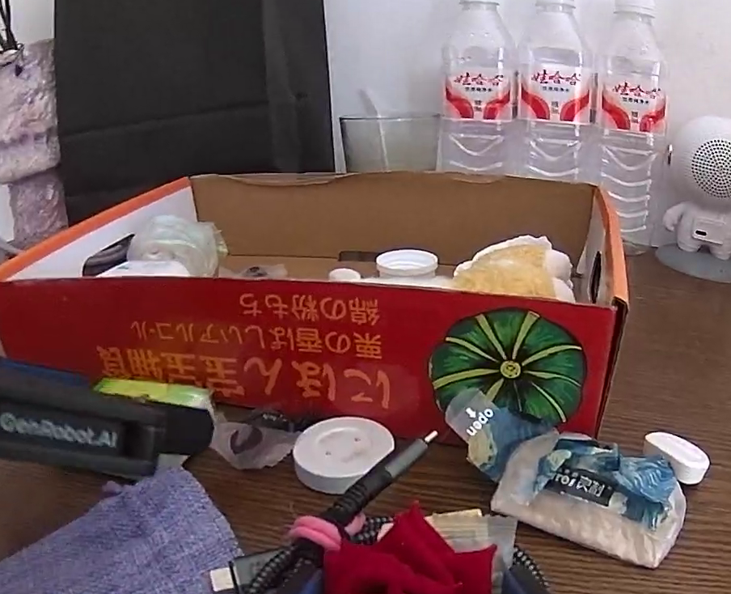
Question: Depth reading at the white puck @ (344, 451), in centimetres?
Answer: 22.8 centimetres

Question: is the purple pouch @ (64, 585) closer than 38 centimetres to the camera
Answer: yes

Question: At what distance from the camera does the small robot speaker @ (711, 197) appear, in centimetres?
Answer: 41.9 centimetres

